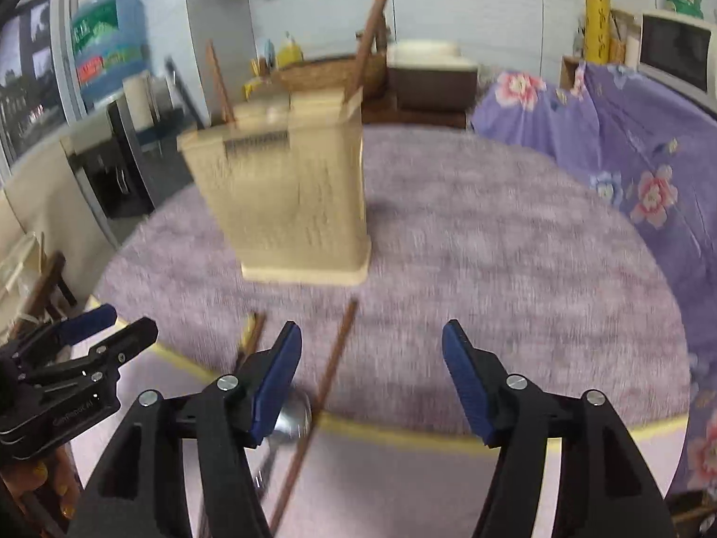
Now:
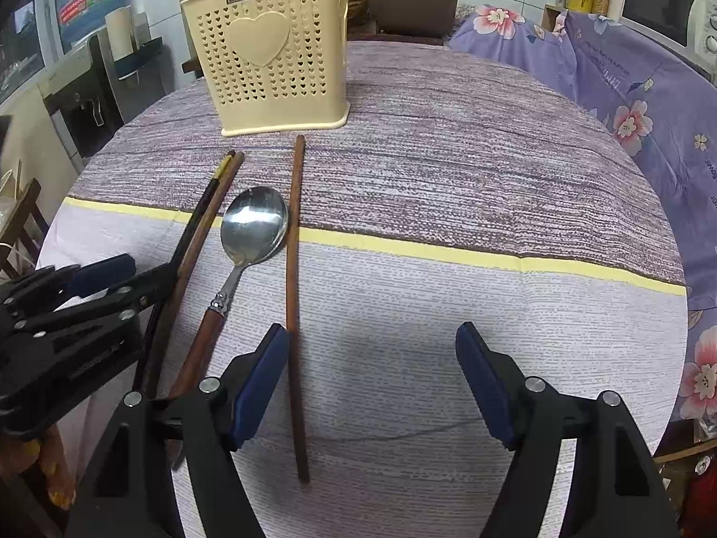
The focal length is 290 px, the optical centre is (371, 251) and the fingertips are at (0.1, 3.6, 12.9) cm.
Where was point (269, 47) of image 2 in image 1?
[278, 202]
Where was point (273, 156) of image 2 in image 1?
[296, 319]
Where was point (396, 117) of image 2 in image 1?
[418, 264]
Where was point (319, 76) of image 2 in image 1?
[336, 233]
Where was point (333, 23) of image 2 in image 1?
[345, 178]
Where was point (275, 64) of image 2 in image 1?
[287, 220]
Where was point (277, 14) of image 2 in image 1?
[282, 170]
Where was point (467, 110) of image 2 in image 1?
[492, 244]
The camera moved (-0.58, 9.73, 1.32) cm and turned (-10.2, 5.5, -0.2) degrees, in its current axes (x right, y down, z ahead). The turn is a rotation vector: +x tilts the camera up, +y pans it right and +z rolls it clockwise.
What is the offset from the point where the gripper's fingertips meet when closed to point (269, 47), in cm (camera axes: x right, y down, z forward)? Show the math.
In image 1: (278, 202)
Lens distortion: too large to triangulate
Depth ≈ 18.4 cm
Right of the camera ≈ -8.4 cm
Down from the camera ≈ -16.9 cm
Offset = (right, down, depth) − fingertips = (-8.4, -16.9, 18.4) − (0.1, 3.6, 12.9) = (-8.5, -20.5, 5.5) cm
Would the fingertips close on that exact spot? no
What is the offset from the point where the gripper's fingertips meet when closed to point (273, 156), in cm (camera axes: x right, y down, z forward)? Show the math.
In image 1: (296, 319)
Lens distortion: too large to triangulate
Depth ≈ 22.7 cm
Right of the camera ≈ -8.3 cm
Down from the camera ≈ -8.1 cm
Offset = (right, down, depth) − fingertips = (-8.3, -8.1, 22.7) − (0.1, 3.6, 12.9) = (-8.4, -11.7, 9.8) cm
Would the fingertips close on that exact spot? no
